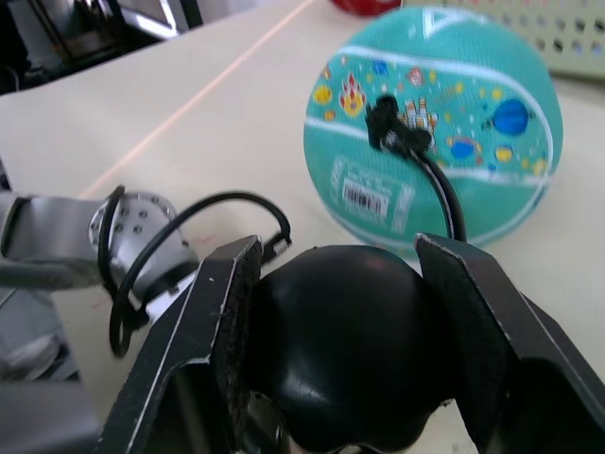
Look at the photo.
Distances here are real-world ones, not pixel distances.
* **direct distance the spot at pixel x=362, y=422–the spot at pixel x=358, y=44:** 24 centimetres.
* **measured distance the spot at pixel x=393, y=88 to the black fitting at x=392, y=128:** 3 centimetres.
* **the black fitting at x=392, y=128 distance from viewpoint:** 21 centimetres.
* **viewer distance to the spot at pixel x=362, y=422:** 6 centimetres.
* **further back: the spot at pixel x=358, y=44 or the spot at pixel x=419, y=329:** The spot at pixel x=358, y=44.
